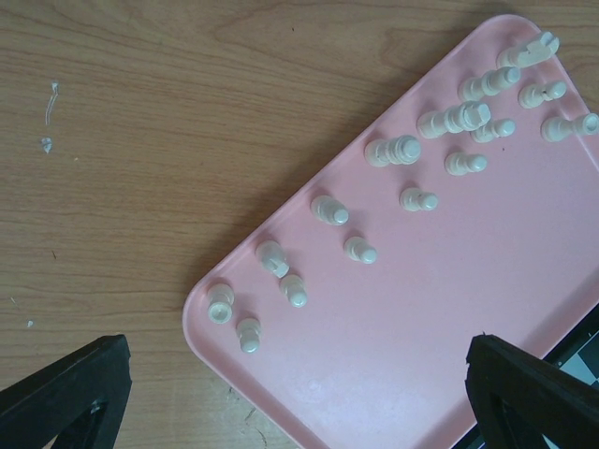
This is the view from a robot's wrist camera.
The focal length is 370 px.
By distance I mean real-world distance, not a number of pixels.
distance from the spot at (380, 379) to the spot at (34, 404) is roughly 243 mm
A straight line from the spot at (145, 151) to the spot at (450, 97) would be 201 mm long.
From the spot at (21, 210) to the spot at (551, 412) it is 253 mm.
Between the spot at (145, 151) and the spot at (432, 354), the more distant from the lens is the spot at (432, 354).
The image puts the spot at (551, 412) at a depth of 64 mm.
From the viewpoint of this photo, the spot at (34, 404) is 62 mm away.
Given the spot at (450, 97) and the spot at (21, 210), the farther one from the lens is the spot at (450, 97).
